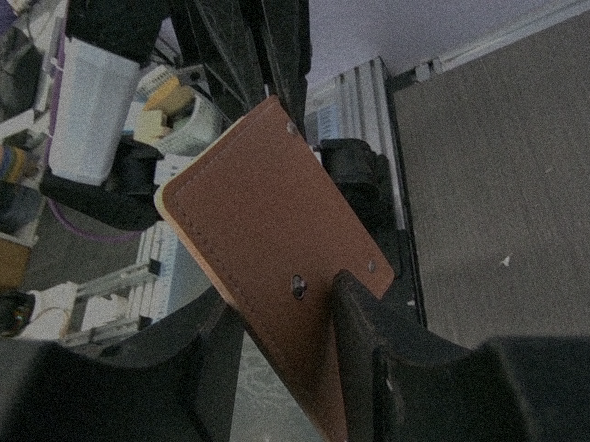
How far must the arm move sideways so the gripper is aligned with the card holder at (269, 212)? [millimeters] For the card holder at (269, 212): 5 mm left.
